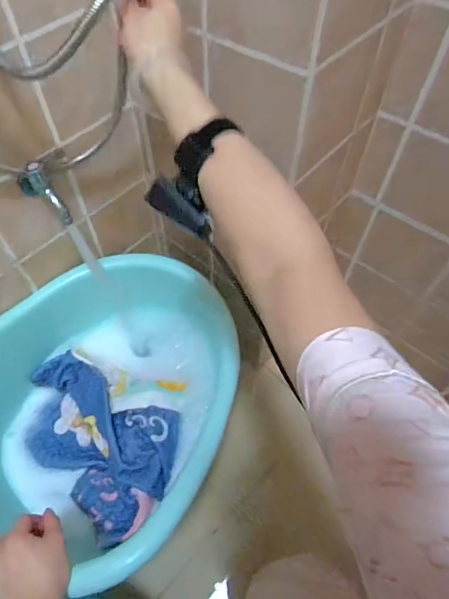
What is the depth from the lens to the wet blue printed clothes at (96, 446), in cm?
76.9
